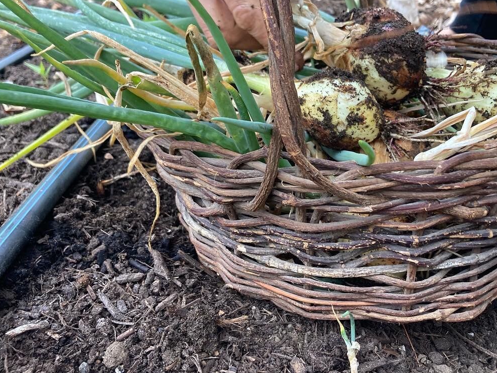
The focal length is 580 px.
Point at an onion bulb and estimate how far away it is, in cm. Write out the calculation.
Position in the image: (367, 48)
Endpoints: (291, 3), (421, 76)
Apparent span = √((421 - 291)² + (76 - 3)²) = 149 px
True span ≈ 10.8 cm
Distance from the camera = focal length · true span / apparent span = 580 · 10.8 / 149 = 42.0 cm
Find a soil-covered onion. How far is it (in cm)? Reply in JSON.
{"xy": [483, 87], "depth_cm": 40.1}
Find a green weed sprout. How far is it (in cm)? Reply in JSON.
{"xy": [350, 351], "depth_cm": 34.8}
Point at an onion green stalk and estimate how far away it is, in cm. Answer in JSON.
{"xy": [217, 40], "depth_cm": 33.2}
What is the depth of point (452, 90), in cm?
41.8
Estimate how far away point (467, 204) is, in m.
0.322
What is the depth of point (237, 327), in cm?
38.1
